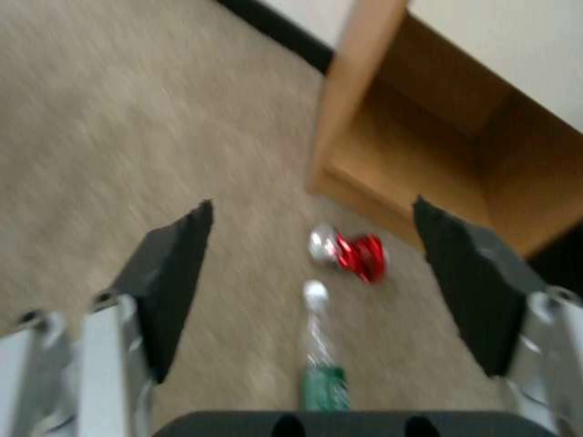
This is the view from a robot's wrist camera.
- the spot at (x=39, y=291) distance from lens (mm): 331
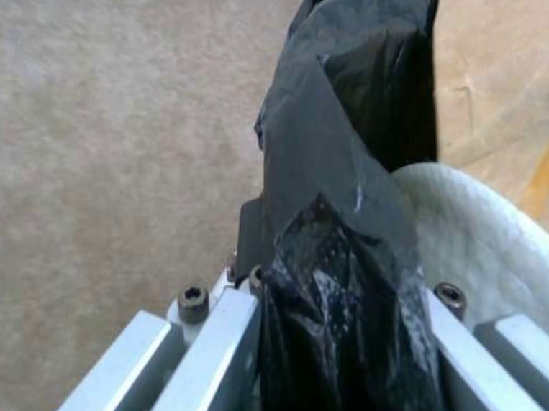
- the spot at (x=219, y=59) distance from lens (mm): 564
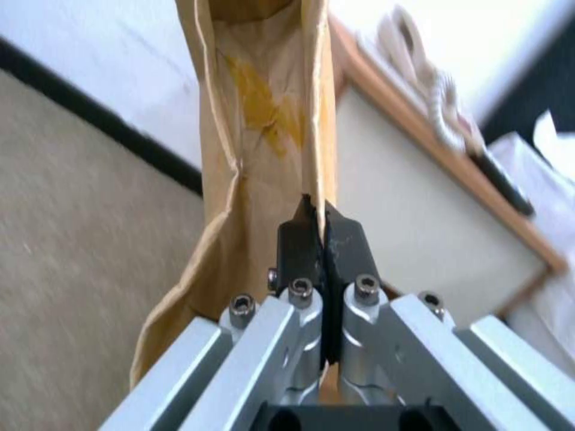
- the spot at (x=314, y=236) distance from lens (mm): 118
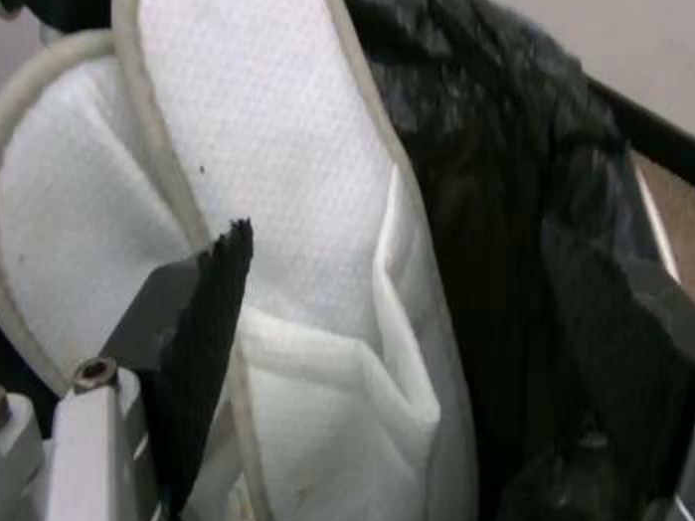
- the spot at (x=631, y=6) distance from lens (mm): 636
